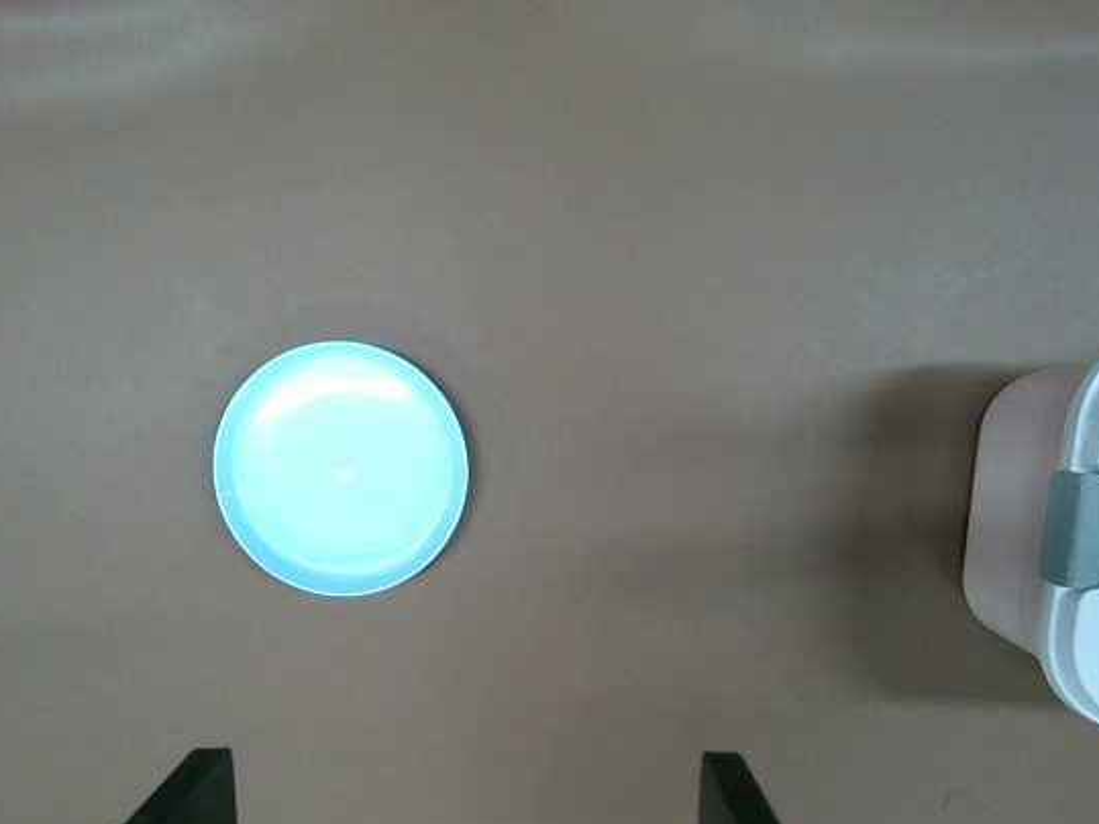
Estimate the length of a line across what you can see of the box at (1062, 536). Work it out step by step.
Physical size ≈ 20.1 cm
Opposite edges: (1062, 370), (1062, 696)
Apparent size = 696 - 370 = 326 px
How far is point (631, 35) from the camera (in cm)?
55.3
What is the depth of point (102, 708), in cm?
61.6
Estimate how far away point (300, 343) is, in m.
0.581
